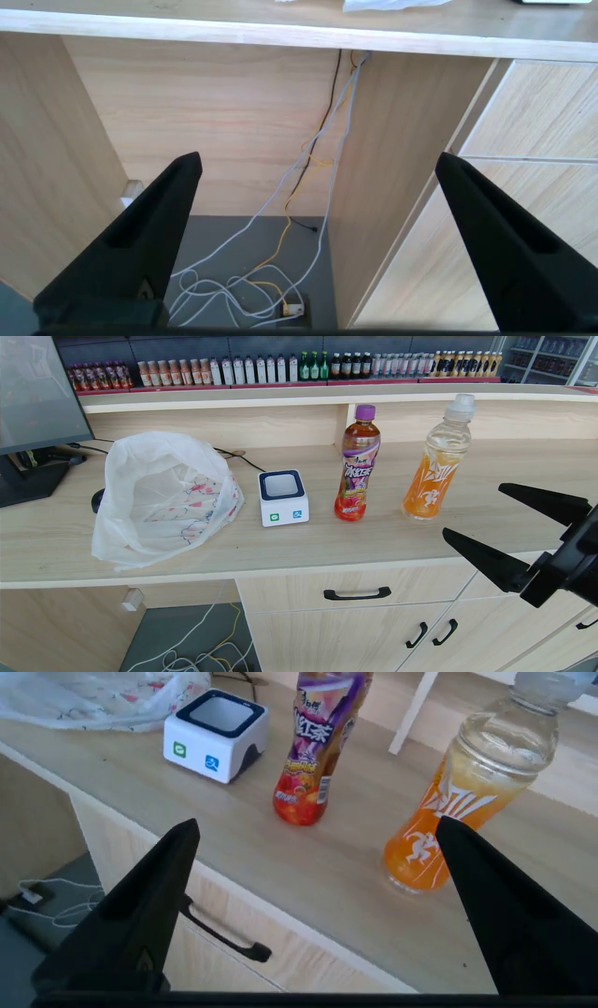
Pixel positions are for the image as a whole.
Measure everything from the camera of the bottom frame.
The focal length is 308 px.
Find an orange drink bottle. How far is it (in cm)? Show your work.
Position in the image: (468, 789)
Endpoints: (450, 743), (513, 798)
Size in pixels = √((513 − 450)² + (798 − 743)²) = 84 px
Actual size ≈ 6.3 cm
Depth = focal length × actual size / size in pixels = 308 × 6.3 / 84 = 23.1 cm
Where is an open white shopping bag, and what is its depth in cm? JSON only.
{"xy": [84, 700], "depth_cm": 46.4}
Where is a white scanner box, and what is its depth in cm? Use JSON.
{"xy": [214, 735], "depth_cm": 36.3}
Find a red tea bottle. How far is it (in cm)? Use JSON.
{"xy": [313, 746], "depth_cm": 29.4}
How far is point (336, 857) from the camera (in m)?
0.342
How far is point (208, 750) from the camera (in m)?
0.370
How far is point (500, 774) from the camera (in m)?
0.222
